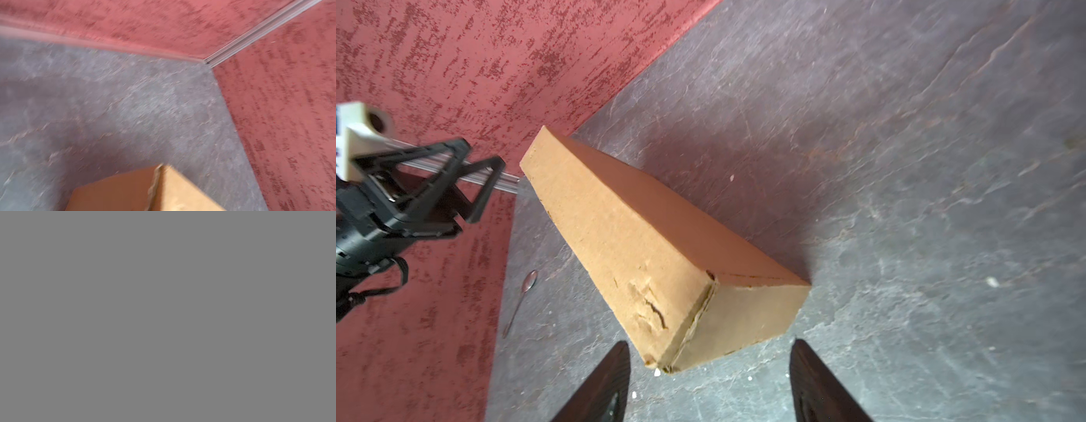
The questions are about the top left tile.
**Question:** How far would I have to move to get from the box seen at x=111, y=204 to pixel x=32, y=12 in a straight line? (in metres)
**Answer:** 0.276m

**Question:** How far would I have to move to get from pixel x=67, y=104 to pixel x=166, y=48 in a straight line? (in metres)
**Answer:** 0.346m

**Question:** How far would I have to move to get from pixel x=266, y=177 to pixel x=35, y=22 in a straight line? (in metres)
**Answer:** 0.792m

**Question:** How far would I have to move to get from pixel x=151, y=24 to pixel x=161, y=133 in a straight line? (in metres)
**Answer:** 0.216m

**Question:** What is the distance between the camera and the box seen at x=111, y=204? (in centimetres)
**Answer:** 17.0cm

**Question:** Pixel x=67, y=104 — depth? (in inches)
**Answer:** 11.3in

